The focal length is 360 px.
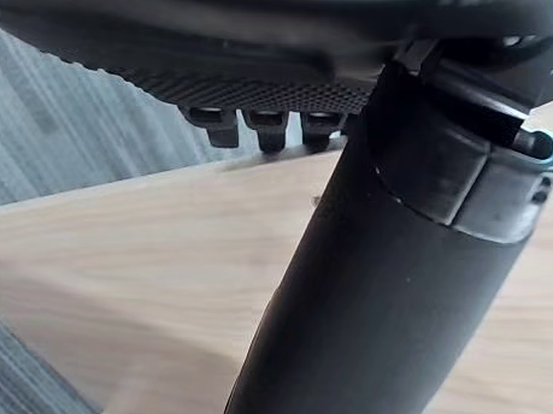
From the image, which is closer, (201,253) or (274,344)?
(274,344)

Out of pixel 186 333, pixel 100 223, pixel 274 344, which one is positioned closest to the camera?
pixel 274 344

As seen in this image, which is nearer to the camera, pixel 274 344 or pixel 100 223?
pixel 274 344

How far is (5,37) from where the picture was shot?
2.257ft

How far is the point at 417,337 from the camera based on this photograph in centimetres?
5.7

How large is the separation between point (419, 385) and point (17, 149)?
78.7cm

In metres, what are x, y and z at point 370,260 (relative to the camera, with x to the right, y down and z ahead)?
(0.016, 0.009, 0.060)

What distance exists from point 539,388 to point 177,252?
9.33 inches

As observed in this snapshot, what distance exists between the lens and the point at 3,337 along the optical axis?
64.4cm

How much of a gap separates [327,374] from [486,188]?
0.144ft

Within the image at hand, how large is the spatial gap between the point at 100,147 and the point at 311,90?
0.81 metres

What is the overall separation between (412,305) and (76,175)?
808 millimetres

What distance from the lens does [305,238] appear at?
2.99 inches

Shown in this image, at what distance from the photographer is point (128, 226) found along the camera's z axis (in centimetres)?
25.6

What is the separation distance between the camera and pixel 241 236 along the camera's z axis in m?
0.21

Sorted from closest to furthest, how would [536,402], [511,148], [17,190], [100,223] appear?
[511,148], [536,402], [100,223], [17,190]

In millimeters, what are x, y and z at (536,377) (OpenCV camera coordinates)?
(146, 96, 183)

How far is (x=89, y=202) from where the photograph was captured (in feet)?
0.82

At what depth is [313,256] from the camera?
69 mm

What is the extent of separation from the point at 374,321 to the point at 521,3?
5.2 centimetres

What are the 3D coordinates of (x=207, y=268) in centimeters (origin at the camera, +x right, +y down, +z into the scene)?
(-4.5, 4.1, 24.5)

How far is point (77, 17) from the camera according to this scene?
0.169 feet

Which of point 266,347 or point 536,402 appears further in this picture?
point 536,402
